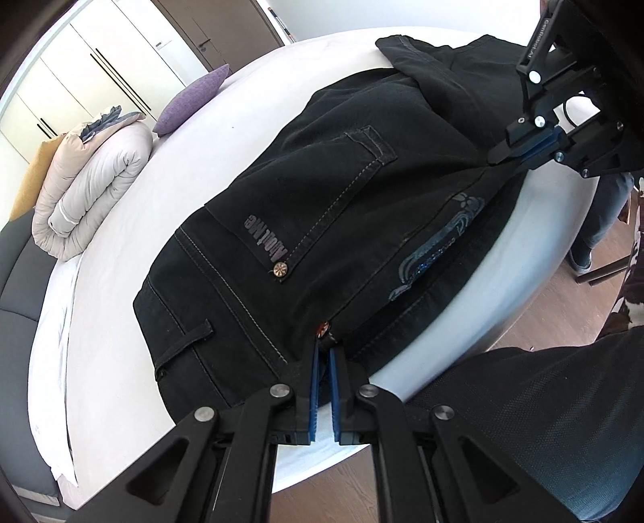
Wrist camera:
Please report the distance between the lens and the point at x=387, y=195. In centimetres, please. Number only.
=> 15.3
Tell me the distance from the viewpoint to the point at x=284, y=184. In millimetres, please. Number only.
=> 172
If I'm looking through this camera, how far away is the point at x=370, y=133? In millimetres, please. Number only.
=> 168
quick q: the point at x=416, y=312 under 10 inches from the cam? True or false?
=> True.
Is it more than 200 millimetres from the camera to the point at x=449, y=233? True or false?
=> False.
